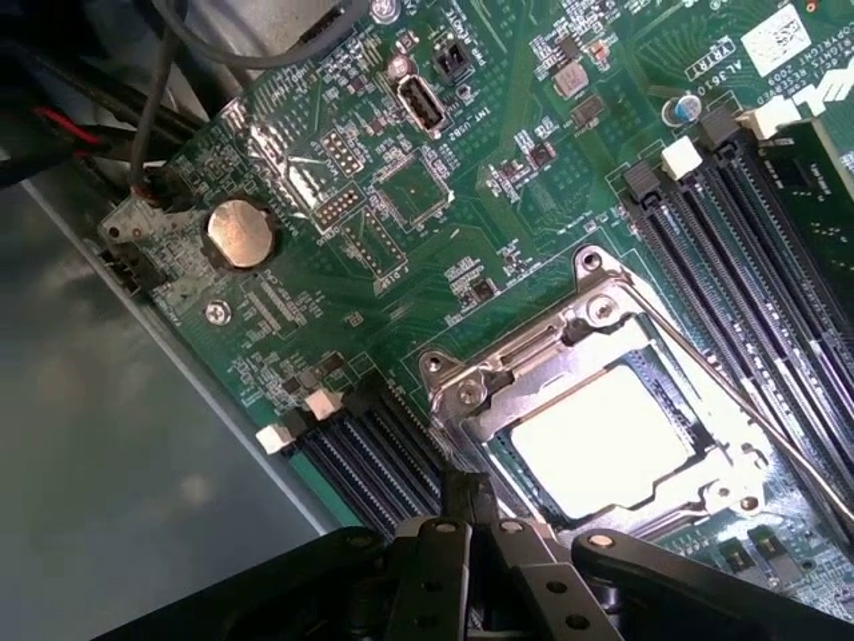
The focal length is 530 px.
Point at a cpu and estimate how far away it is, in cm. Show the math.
Pixel: (602, 440)
Opposite edges: (546, 488), (657, 403)
Size in pixels = sqrt((657 - 546)^2 + (488 - 403)^2) = 140 px
Physical size: about 4.2 cm
Depth = focal length * physical size / size in pixels = 530 * 4.2 / 140 = 15.9 cm
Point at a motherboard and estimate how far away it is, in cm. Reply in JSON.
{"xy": [439, 160], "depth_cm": 14.8}
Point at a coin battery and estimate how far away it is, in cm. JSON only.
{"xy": [240, 235], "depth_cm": 15.5}
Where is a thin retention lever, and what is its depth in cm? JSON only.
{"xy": [755, 409], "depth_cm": 15.5}
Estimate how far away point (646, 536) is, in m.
0.169
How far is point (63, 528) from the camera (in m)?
0.188
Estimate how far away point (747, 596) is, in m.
0.081
